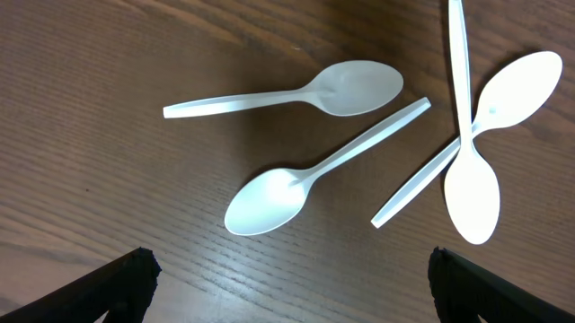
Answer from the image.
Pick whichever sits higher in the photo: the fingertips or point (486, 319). In the photo, the fingertips appear higher than point (486, 319).
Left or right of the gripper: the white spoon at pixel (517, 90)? It's right for the white spoon at pixel (517, 90).
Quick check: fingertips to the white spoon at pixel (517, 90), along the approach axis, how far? 13.4 cm forward.
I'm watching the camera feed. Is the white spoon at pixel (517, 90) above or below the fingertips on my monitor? In the photo, the white spoon at pixel (517, 90) is above the fingertips.
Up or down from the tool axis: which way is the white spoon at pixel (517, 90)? It's up.
